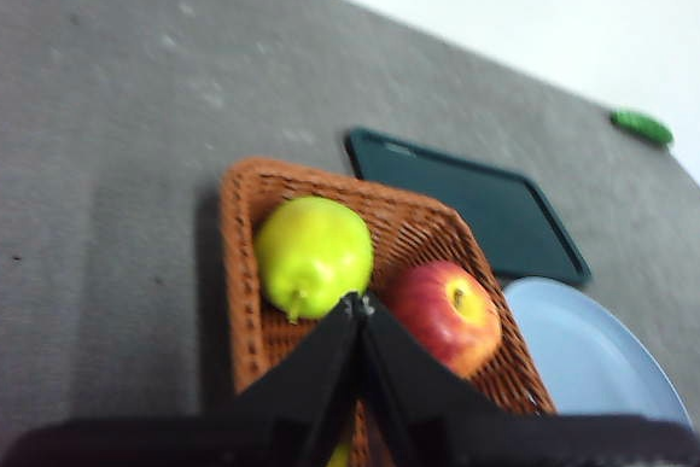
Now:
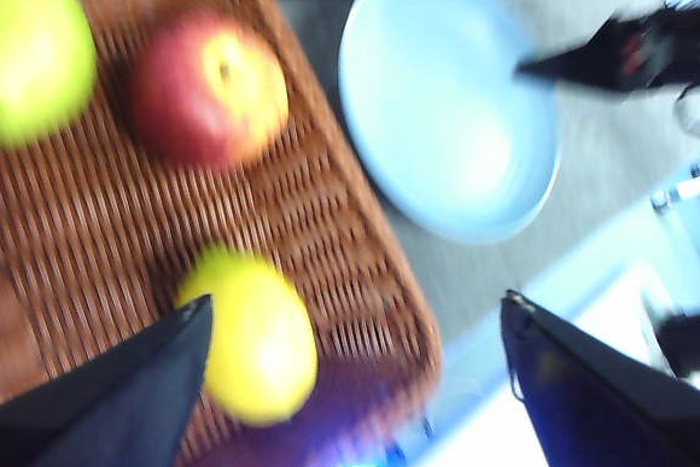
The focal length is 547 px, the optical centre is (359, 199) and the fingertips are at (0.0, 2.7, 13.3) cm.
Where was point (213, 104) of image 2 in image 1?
[450, 317]
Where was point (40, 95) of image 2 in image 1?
[343, 285]
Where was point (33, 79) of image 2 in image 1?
[342, 272]
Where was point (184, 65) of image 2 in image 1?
[433, 286]
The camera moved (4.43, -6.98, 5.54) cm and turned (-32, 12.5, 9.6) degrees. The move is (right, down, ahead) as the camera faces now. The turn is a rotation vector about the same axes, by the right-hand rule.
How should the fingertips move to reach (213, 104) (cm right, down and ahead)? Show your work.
In image 1: (450, 317)
Lens distortion: small
Corrected for the turn = (450, 317) rotated by (32, -12.5, -9.6) degrees = (320, -5)
Parallax in y = -5 - 104 = -109 px
Pixels from centre = -5 - 199 = -204 px
Depth = (focal length · move down - pixels from centre · move ahead) / parallax = (547 · (-6.98) - (-204) · 5.54) / (-109) = (-3818.06 - (-1130.16)) / (-109) = -2687.9 / (-109) = 24.7 cm
Right of the camera = (x - centre x) · depth / focal length = (213 - 359) · 24.7 / 547 = -6.6 cm
Down from the camera = (y - centre y) · depth / focal length = (104 - 199) · 24.7 / 547 = -4.3 cm
Offset = (right, down, depth) - fingertips = (-6.6, -4.3, 24.7) - (0.0, 2.7, 13.3) = (-6.6, -7.0, 11.4) cm
Would the fingertips close on that exact spot? no
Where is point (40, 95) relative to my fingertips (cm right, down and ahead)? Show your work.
In image 1: (343, 285)
Lens distortion: small
Corrected for the turn = (343, 285) rotated by (32, -12.5, -9.6) degrees = (201, -23)
Parallax in x = 201 - 40 = 161 px
Pixels from centre = 201 - 359 = -158 px
Depth = (focal length · move right - pixels from centre · move ahead) / parallax = (547 · 4.43 - (-158) · 5.54) / 161 = (2423.21 - (-875.32)) / 161 = 3298.53 / 161 = 20.5 cm
Right of the camera = (x - centre x) · depth / focal length = (40 - 359) · 20.5 / 547 = -12.0 cm
Down from the camera = (y - centre y) · depth / focal length = (95 - 199) · 20.5 / 547 = -3.9 cm
Offset = (right, down, depth) - fingertips = (-12.0, -3.9, 20.5) - (0.0, 2.7, 13.3) = (-12.0, -6.6, 7.2) cm
Would the fingertips close on that exact spot? no
